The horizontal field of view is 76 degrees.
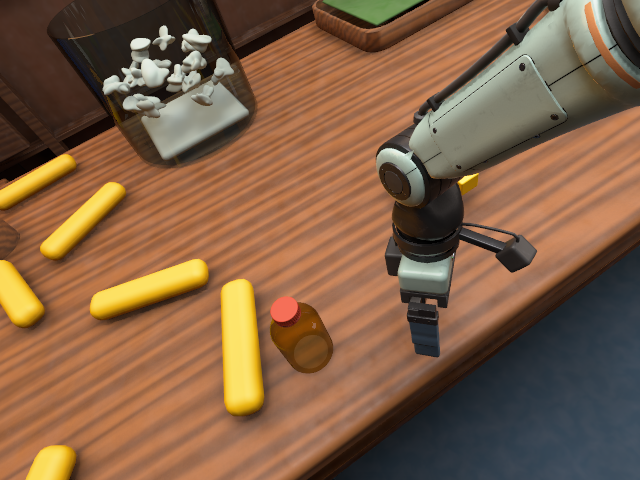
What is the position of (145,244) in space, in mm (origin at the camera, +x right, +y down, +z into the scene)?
(-358, 9, 835)

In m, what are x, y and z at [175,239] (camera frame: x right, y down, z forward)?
(-0.292, -0.001, 0.823)

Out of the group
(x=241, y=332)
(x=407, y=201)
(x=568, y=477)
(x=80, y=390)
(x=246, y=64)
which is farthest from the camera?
(x=246, y=64)

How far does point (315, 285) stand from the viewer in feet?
2.202

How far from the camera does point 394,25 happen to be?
41.18 inches

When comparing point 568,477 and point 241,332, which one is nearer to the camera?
point 241,332

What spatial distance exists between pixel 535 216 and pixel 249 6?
1926mm

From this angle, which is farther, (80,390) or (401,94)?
(401,94)

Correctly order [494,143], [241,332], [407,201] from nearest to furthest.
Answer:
[494,143] < [407,201] < [241,332]

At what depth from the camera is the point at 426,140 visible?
30.9 centimetres

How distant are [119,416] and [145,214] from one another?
438 mm

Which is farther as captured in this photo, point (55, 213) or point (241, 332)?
point (55, 213)

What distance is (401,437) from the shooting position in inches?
46.38

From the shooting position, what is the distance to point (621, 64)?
0.567ft

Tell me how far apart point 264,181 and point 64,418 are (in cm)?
54.2

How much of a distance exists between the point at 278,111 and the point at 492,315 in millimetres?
714

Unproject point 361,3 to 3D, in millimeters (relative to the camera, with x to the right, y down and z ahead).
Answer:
(117, -668, 1150)

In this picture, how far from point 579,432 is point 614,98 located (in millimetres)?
1198

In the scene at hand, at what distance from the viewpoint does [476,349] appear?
56.9cm

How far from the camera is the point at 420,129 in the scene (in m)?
0.314

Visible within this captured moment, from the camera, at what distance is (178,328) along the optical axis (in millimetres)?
684

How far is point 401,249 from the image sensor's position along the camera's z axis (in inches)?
16.71

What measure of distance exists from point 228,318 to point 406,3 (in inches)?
37.56
